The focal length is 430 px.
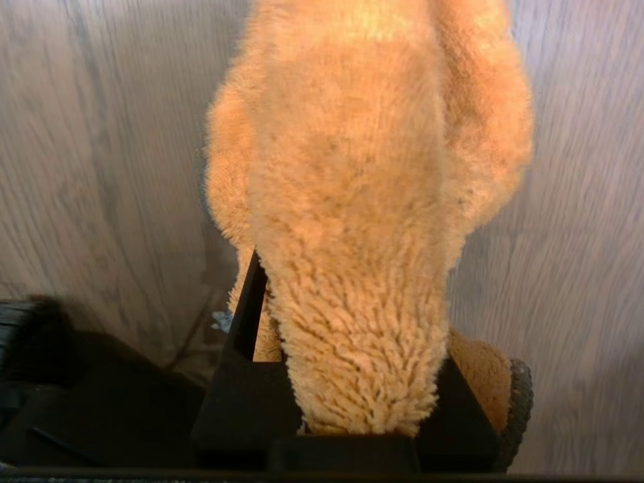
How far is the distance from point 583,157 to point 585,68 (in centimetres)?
8.8

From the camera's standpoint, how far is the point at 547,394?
606 mm

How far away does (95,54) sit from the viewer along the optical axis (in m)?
0.402

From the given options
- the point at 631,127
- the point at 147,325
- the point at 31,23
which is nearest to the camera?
the point at 31,23

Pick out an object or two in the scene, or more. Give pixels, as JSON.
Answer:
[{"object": "cloth", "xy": [364, 168]}]

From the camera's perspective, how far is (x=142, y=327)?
0.536m

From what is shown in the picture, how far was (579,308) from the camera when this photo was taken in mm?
546

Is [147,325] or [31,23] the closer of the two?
[31,23]

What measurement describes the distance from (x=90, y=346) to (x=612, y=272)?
646 millimetres

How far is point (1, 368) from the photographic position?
1.321ft

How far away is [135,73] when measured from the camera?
411mm

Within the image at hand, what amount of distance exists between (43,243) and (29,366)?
0.141m

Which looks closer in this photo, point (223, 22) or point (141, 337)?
point (223, 22)

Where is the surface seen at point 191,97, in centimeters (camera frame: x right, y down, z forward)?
(-13.1, -14.4, 42.4)

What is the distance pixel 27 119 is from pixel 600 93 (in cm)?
57.4

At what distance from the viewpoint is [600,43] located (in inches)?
16.39

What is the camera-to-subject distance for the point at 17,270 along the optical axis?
1.627ft

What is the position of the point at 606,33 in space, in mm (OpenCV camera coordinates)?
(258, -190, 413)
